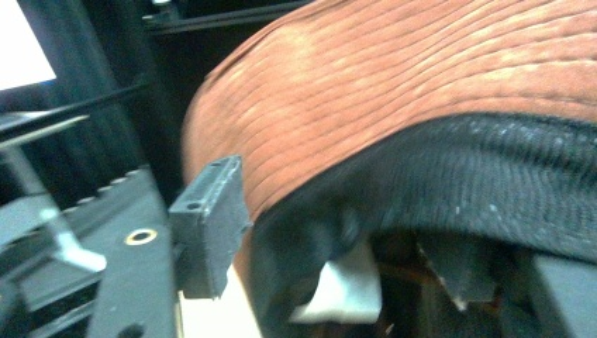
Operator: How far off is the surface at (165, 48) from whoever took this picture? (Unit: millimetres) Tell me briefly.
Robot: Looking through the camera, the surface at (165, 48) is about 1215 millimetres away.
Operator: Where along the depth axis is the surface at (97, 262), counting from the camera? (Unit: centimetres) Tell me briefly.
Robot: The estimated depth of the surface at (97, 262) from the camera is 146.3 centimetres.
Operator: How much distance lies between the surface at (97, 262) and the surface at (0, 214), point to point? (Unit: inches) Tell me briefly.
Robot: Measured in 3D, the distance from the surface at (97, 262) to the surface at (0, 214) is 17.1 inches.
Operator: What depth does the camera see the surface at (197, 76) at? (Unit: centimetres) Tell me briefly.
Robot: The range from the camera to the surface at (197, 76) is 128.4 centimetres.
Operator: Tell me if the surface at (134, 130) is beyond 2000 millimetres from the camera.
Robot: no
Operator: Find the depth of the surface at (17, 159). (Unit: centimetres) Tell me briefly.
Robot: The surface at (17, 159) is at a depth of 131.0 centimetres.
